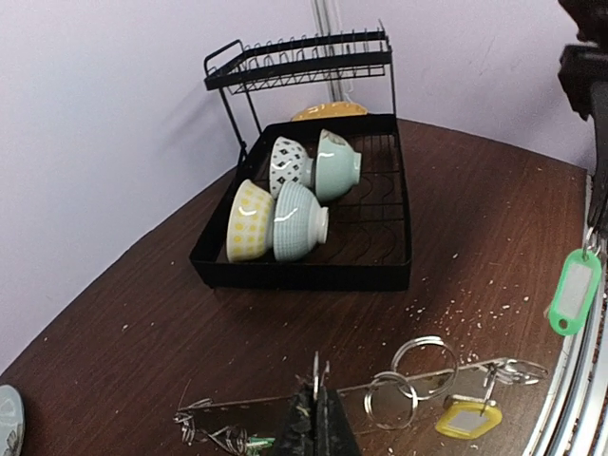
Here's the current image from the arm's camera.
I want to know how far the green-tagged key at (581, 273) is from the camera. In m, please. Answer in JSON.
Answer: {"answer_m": 0.120}
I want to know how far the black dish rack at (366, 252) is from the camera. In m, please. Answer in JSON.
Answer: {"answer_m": 0.443}
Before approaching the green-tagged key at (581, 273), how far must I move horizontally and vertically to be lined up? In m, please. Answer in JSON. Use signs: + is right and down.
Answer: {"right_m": 0.132, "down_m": -0.020}
